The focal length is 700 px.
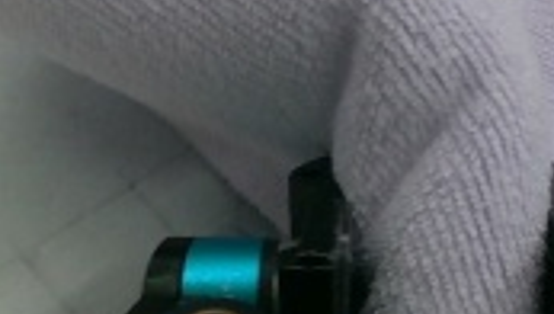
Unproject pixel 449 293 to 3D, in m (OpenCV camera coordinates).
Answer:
(0.018, 0.014, 0.071)

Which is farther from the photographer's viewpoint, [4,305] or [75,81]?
[75,81]

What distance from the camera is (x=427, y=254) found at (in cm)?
7.2

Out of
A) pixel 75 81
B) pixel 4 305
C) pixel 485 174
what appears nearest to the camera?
pixel 485 174

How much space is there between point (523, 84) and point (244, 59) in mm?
31

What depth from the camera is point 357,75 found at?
0.246 feet

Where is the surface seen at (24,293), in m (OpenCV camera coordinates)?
(-0.035, 0.019, 0.102)

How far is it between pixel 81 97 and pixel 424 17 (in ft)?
0.221

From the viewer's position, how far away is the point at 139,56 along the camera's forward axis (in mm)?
78

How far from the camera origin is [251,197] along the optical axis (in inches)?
4.31

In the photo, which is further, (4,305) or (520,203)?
(4,305)

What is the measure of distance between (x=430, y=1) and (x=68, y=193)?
65 millimetres

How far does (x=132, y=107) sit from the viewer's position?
0.123 meters

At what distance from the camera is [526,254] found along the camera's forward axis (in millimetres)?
73

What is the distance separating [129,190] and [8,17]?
4.0 cm

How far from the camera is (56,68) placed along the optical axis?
0.122 m

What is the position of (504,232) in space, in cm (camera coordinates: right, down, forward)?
(2.4, 0.8, 7.2)

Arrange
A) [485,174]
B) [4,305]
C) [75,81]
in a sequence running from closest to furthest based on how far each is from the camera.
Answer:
[485,174]
[4,305]
[75,81]

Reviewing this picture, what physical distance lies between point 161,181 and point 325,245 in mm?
51

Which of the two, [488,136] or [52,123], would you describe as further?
[52,123]

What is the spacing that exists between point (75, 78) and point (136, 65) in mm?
47

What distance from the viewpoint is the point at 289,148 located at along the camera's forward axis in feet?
0.284

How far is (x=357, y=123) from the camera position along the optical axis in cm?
7.6
